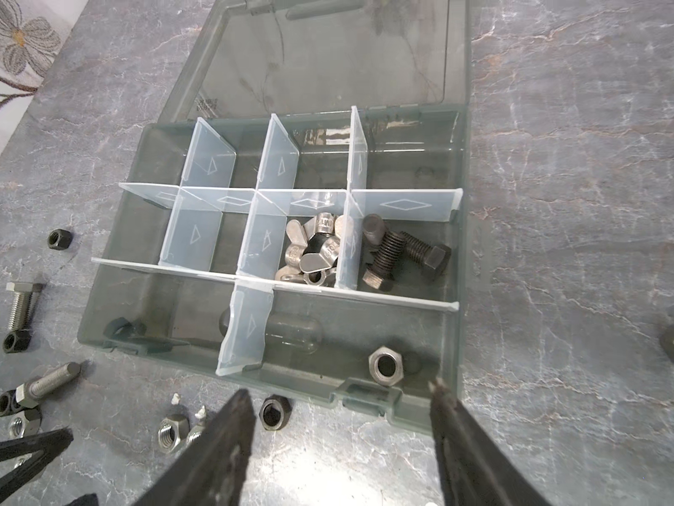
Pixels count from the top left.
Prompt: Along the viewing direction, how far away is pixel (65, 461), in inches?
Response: roughly 11 in

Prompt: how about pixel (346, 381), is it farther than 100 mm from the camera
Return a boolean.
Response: true

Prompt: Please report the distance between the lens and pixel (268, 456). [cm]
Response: roughly 23 cm

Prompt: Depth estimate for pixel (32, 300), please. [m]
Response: roughly 0.34 m

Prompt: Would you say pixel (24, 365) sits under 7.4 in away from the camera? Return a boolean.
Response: false

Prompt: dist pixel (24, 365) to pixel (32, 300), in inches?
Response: roughly 3 in

